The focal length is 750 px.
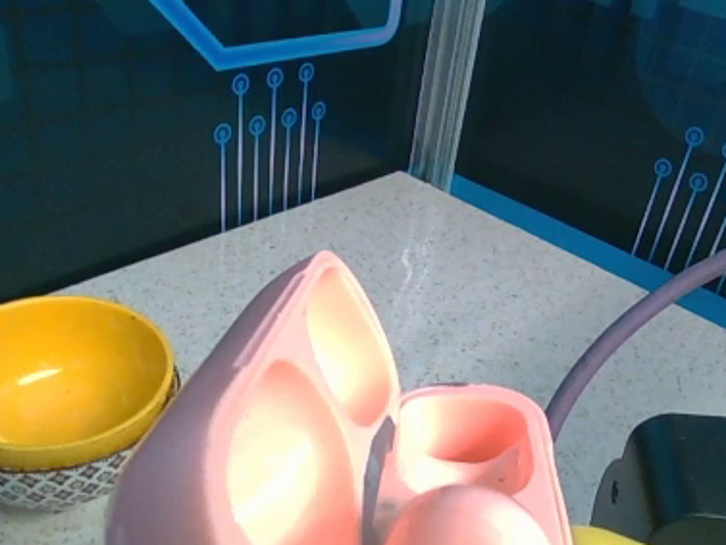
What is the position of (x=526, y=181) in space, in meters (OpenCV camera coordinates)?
(0.178, -0.098, 0.804)

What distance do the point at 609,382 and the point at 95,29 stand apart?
17.18 inches

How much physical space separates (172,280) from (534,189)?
1.306 feet

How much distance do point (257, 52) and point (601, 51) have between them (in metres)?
0.32

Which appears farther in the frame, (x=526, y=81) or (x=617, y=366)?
(x=526, y=81)

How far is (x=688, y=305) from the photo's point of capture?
0.69 m

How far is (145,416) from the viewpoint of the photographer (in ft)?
1.23

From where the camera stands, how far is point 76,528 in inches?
15.74

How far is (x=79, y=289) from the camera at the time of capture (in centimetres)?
57.6

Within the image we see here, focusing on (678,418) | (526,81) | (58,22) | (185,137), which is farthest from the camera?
(526,81)

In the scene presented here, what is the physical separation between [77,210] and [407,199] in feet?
1.07

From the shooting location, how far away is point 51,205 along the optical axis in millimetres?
555

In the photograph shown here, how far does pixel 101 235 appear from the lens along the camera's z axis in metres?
0.60

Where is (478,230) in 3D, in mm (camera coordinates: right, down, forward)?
(115, -42, 734)

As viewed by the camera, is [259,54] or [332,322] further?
[259,54]

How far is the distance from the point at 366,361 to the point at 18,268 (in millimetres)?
520

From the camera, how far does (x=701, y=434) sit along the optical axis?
0.18 meters

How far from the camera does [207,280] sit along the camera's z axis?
1.995 feet

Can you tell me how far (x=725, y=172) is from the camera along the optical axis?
65.1 centimetres

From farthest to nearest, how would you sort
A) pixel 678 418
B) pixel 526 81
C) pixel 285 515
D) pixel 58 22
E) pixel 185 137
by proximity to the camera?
pixel 526 81
pixel 185 137
pixel 58 22
pixel 678 418
pixel 285 515

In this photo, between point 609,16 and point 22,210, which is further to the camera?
point 609,16

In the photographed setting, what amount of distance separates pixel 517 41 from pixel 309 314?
0.73 m

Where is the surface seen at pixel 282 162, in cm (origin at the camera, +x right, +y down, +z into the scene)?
(-7.2, -10.0, 70.7)
